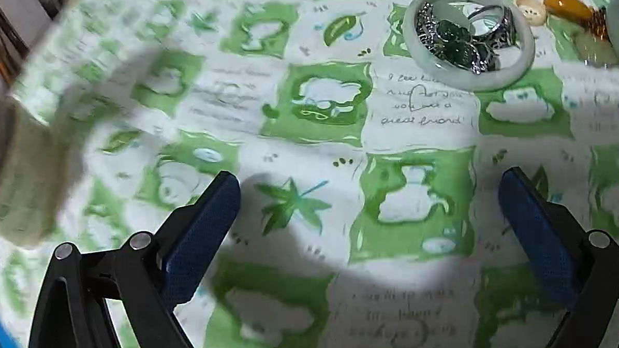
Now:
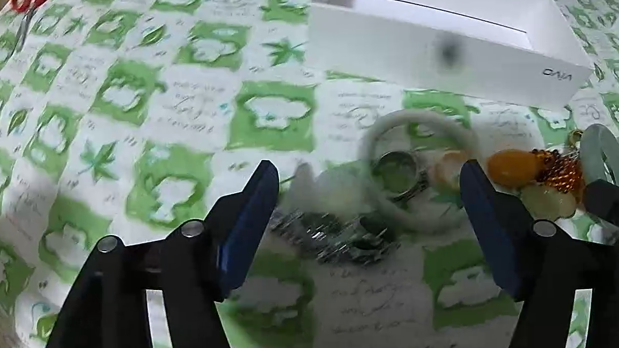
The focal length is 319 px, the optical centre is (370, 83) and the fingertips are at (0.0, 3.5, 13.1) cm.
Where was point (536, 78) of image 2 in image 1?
out of view
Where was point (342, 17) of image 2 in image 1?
out of view
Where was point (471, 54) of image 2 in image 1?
out of view
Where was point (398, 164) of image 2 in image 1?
[458, 6]
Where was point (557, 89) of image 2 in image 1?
out of view
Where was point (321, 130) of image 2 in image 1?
out of view
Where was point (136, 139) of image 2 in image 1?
[236, 5]
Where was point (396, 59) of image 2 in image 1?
out of view
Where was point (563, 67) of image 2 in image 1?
out of view
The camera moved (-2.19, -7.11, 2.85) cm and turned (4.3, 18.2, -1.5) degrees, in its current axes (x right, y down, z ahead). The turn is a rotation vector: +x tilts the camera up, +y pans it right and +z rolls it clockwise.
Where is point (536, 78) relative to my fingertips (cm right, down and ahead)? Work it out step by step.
In image 1: out of view, so can't triangulate
Estimated depth ≈ 18.7 cm
Right of the camera ≈ 10.7 cm
Down from the camera ≈ -0.4 cm
From the fingertips = (right, down, depth) - fingertips = (10.7, -0.4, 18.7) - (0.0, 3.5, 13.1) = (10.7, -3.9, 5.6) cm
Is that point where the fingertips would close? no
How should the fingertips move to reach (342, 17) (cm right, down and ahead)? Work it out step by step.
In image 1: out of view, so can't triangulate
Estimated depth ≈ 16.2 cm
Right of the camera = (x - centre x) × depth / focal length = (342 - 370) × 16.2 / 319 = -1.4 cm
Down from the camera = (y - centre y) × depth / focal length = (17 - 83) × 16.2 / 319 = -3.4 cm
From the fingertips = (right, down, depth) - fingertips = (-1.4, -3.4, 16.2) - (0.0, 3.5, 13.1) = (-1.4, -6.9, 3.1) cm
Is that point where the fingertips would close? no
